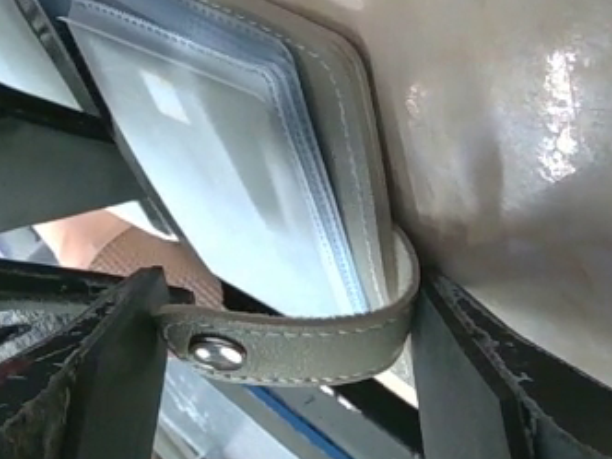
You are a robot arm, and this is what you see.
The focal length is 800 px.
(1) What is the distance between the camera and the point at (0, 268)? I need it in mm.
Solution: around 142 mm
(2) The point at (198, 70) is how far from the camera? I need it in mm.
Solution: around 132 mm
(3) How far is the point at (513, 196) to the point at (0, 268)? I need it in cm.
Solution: around 8.9 cm
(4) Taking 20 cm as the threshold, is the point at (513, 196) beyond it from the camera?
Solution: no
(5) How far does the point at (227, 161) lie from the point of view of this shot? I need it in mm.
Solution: around 151 mm
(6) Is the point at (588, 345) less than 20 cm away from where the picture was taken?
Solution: yes
